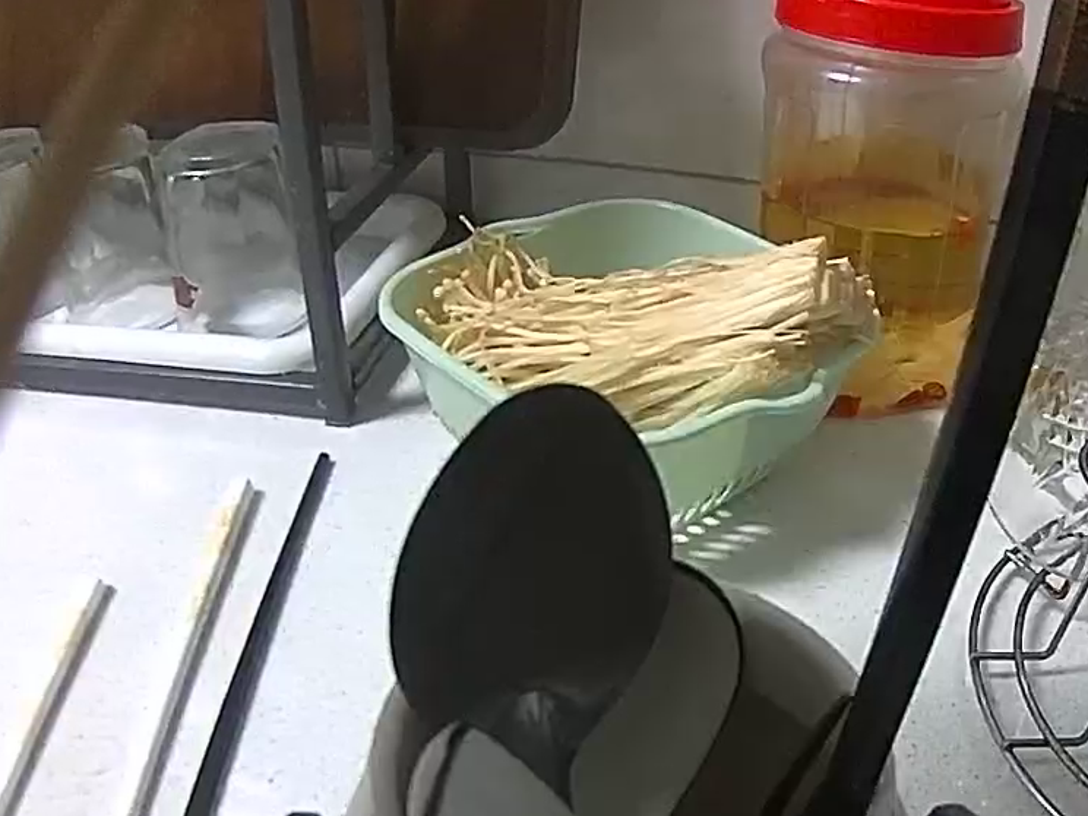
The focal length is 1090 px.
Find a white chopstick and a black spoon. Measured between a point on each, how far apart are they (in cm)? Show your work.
White chopstick: pixel (225, 534), depth ≈ 35.7 cm
Black spoon: pixel (534, 554), depth ≈ 11.4 cm
Offset across the image ≈ 12.7 cm
Depth offset = 35.7 - 11.4 = 24.3 cm
Total distance = sqrt(offset across the image^2 + depth offset^2) = sqrt(12.7^2 + 24.3^2) = 27.4 cm
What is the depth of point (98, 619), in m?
0.33
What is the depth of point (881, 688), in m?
0.12
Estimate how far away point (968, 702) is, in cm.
31.2
